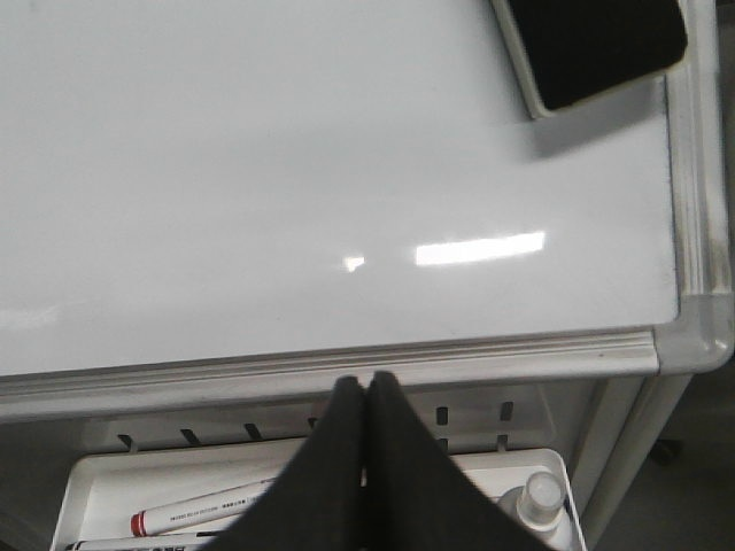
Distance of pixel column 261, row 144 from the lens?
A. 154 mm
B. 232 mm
B. 232 mm
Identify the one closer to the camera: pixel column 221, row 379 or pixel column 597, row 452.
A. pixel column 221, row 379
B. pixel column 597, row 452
A. pixel column 221, row 379
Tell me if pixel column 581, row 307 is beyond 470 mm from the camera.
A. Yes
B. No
B. No
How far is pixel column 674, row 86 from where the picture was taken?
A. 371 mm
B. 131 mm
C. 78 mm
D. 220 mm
D. 220 mm
